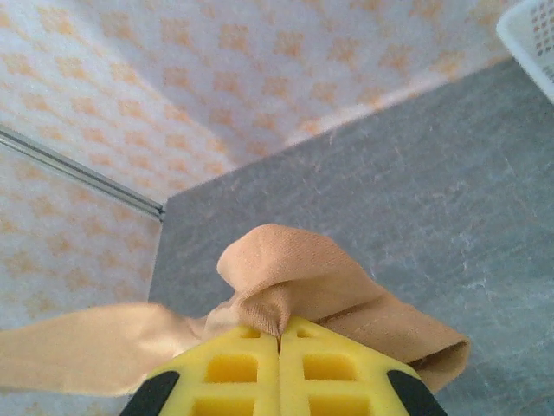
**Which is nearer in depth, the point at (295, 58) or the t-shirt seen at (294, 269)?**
Pretty sure it's the t-shirt seen at (294, 269).

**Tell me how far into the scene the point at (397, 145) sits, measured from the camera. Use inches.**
About 24.6in.

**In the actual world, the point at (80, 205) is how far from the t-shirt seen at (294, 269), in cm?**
I get 94.0cm.

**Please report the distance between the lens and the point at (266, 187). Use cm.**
About 78.3cm from the camera.

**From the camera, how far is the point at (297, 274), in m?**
Somewhere near 0.088m.

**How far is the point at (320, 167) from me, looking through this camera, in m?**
Close to 0.712m.

